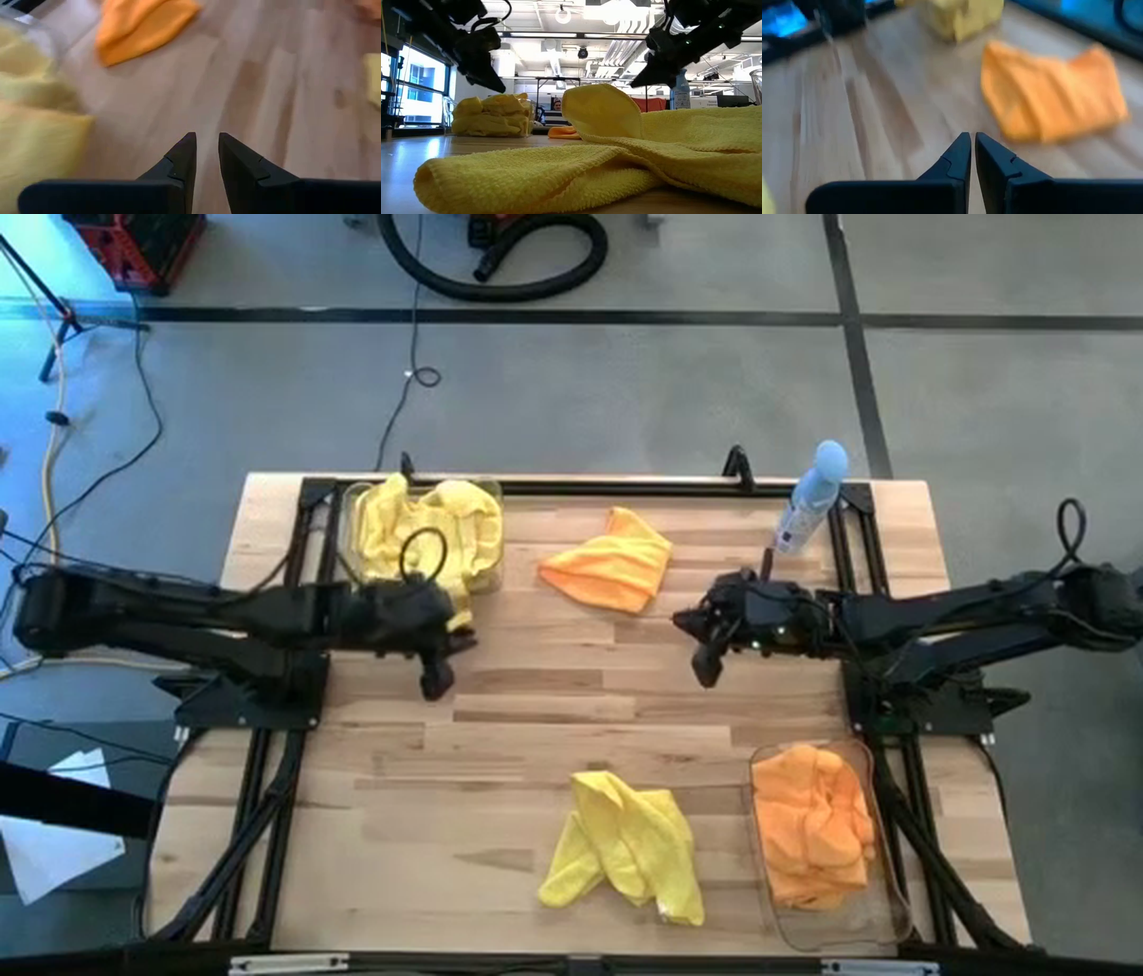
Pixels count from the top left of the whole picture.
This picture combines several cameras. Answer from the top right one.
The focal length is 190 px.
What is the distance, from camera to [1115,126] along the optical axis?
0.757 feet

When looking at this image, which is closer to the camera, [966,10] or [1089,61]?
[1089,61]

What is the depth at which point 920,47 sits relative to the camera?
41.6cm

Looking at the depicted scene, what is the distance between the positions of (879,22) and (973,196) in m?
0.52

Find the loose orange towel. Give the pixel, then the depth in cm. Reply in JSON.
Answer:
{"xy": [1054, 97], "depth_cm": 23.7}

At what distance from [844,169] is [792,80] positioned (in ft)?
1.01

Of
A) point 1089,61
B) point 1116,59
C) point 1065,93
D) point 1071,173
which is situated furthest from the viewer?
point 1116,59

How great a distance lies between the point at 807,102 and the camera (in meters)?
0.37

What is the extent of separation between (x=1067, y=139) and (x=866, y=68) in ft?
1.27

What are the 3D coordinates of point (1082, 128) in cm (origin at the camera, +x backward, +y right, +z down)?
(-22.1, 14.6, 2.3)

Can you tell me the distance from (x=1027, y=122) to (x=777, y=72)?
1.880 ft

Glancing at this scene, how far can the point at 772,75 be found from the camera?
0.46m

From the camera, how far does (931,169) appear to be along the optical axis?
0.07 metres

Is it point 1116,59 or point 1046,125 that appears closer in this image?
point 1046,125

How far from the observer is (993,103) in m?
0.27

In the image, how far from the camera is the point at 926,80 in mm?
346

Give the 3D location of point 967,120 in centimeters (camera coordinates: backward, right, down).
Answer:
(-27.6, 1.6, 1.7)

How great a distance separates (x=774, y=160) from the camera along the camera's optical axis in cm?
29.6
